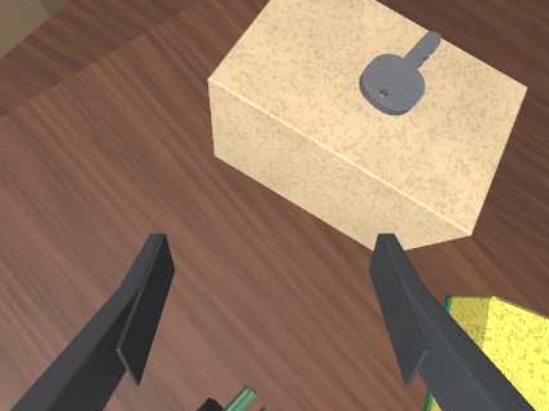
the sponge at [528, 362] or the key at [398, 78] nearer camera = the key
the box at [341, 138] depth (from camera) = 13 cm
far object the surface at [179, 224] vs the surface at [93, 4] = the surface at [93, 4]
